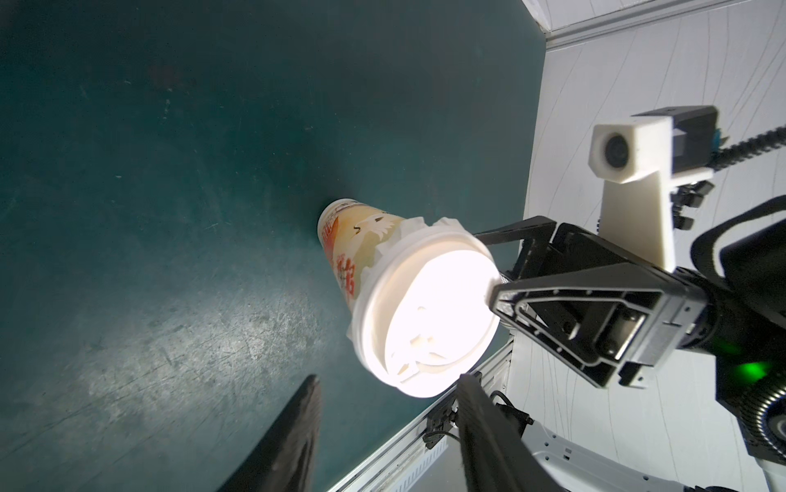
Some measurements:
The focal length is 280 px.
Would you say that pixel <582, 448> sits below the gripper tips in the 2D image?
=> yes
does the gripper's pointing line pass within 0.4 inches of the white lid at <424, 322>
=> no
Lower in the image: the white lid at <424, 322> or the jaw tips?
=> the jaw tips
